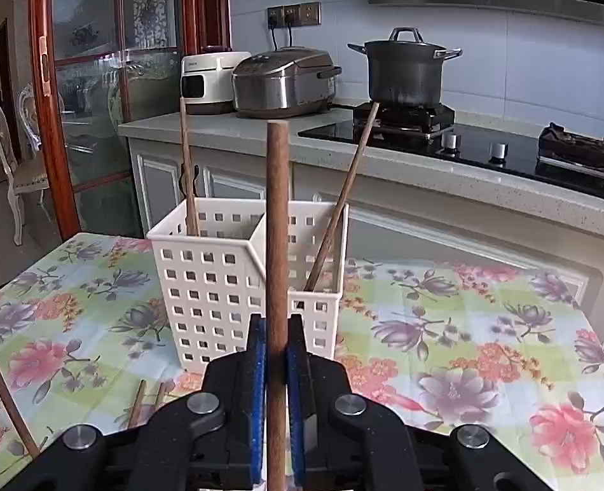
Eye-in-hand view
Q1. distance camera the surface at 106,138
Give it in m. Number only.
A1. 1.408

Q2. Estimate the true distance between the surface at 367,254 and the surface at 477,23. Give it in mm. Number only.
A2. 797

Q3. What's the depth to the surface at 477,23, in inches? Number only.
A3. 37.7

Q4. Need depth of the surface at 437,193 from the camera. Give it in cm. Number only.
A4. 66.9

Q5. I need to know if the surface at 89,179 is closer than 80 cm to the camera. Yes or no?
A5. No.

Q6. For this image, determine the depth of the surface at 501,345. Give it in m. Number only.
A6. 0.381

